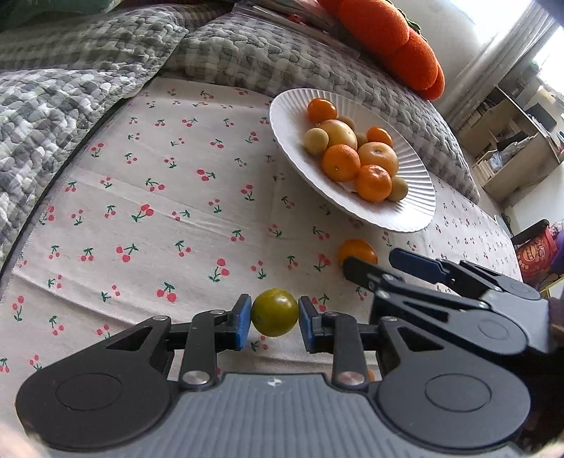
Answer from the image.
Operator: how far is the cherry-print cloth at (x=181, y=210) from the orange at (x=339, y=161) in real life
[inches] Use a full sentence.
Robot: From the orange at (x=339, y=161) to the cherry-print cloth at (x=181, y=210) it is 5.9 inches.
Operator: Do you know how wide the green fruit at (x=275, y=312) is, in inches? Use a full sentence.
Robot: From the image, the width of the green fruit at (x=275, y=312) is estimated at 1.1 inches.
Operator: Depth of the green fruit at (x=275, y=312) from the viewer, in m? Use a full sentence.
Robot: The camera sees the green fruit at (x=275, y=312) at a depth of 0.139 meters.
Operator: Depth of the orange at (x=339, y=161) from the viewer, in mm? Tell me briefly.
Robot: The orange at (x=339, y=161) is at a depth of 235 millimeters.
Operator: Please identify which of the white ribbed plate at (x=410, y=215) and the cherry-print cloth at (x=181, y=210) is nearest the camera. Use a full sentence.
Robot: Out of the white ribbed plate at (x=410, y=215) and the cherry-print cloth at (x=181, y=210), closest to the camera is the cherry-print cloth.
